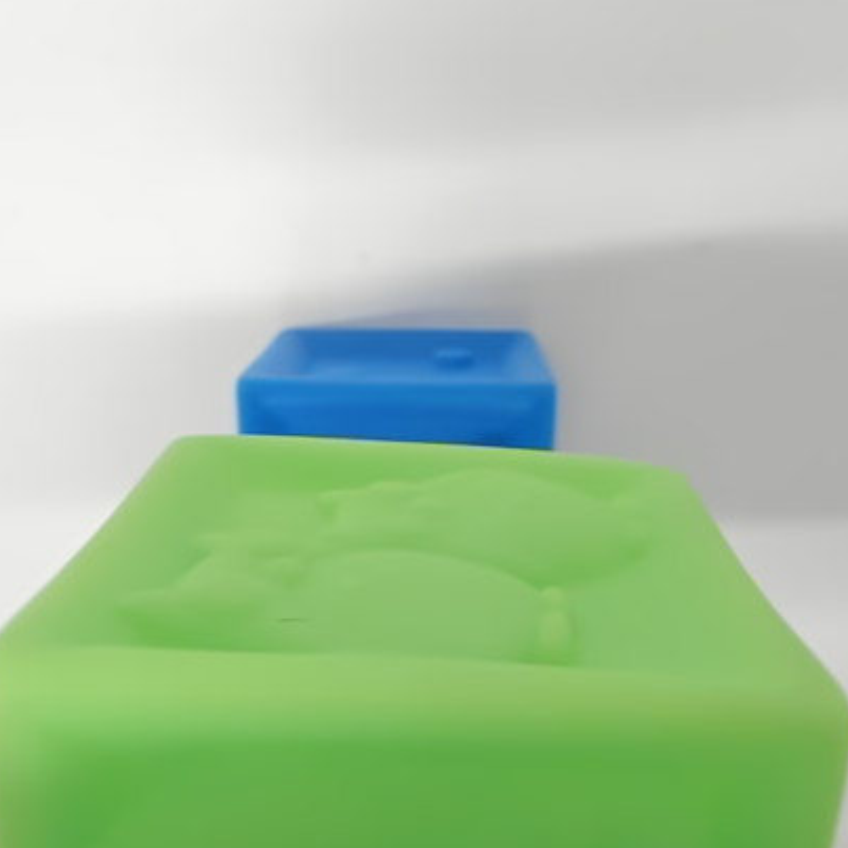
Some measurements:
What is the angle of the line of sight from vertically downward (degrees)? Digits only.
14
